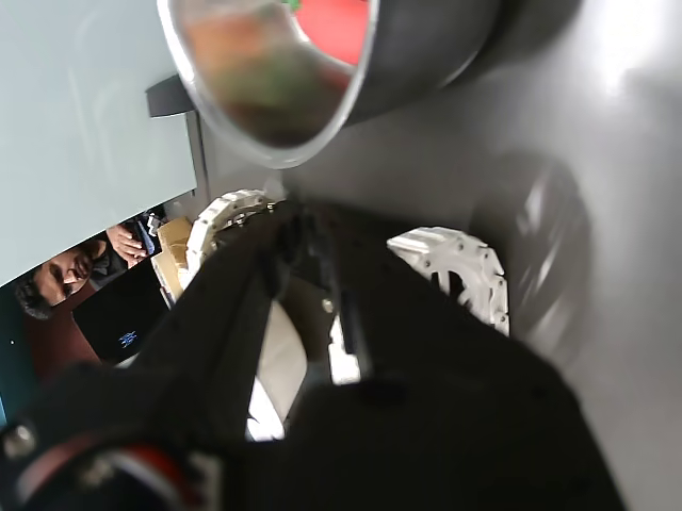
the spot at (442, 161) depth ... 10.5 inches.
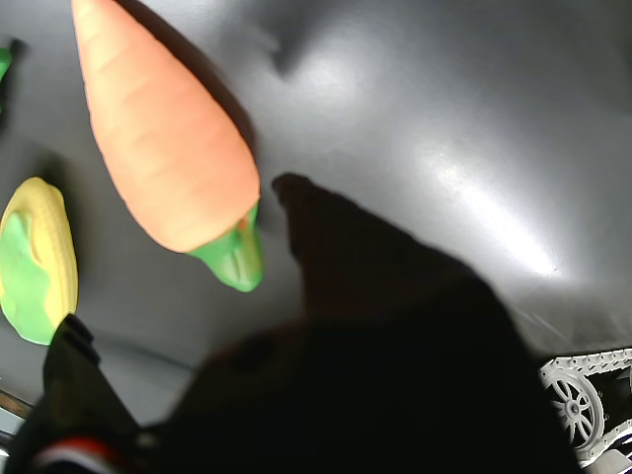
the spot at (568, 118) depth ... 6.3 inches.
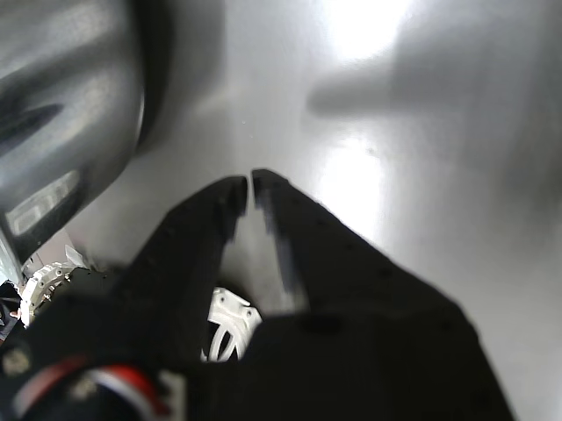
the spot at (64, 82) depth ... 4.5 inches.
